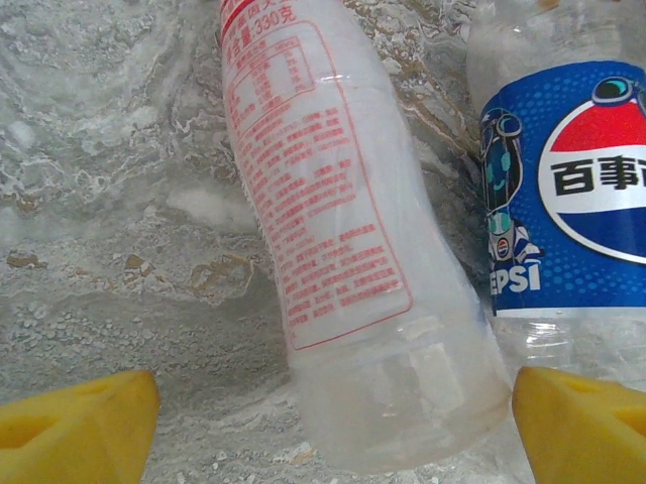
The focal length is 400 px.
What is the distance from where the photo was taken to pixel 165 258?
138 millimetres

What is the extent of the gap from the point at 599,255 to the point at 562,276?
1.1 centimetres

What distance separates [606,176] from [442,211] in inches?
2.49

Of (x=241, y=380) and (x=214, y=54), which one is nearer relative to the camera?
(x=241, y=380)

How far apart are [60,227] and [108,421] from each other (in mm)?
85

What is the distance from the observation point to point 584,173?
0.369 ft

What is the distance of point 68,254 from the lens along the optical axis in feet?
0.43

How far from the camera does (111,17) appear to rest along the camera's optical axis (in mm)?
152

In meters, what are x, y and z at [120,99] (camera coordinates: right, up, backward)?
(-0.077, 0.053, -0.146)

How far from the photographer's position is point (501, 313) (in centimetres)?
12.1

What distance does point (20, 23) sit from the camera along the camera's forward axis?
0.14 meters

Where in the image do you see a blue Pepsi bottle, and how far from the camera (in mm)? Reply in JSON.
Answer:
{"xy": [565, 192], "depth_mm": 114}

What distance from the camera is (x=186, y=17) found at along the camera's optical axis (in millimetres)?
159

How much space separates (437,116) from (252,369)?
0.427 feet

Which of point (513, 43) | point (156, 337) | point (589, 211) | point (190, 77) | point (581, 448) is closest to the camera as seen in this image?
point (581, 448)

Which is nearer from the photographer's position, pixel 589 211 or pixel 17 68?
pixel 589 211

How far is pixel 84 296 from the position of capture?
0.13 m

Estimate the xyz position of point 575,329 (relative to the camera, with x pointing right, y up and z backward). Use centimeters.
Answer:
(10.6, -3.7, -16.8)
